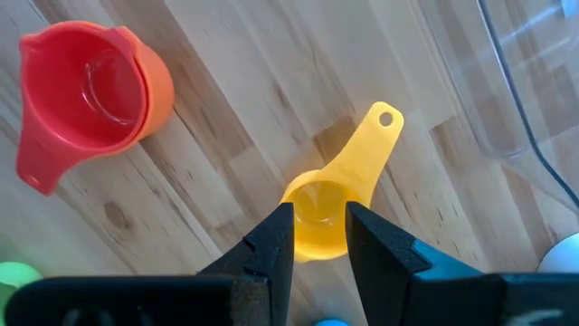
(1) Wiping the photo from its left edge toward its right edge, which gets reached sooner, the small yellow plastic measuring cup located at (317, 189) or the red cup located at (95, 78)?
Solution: the red cup
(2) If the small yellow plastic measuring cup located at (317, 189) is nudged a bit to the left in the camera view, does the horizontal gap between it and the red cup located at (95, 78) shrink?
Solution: yes
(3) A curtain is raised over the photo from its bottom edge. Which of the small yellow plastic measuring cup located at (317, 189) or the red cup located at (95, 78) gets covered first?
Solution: the small yellow plastic measuring cup
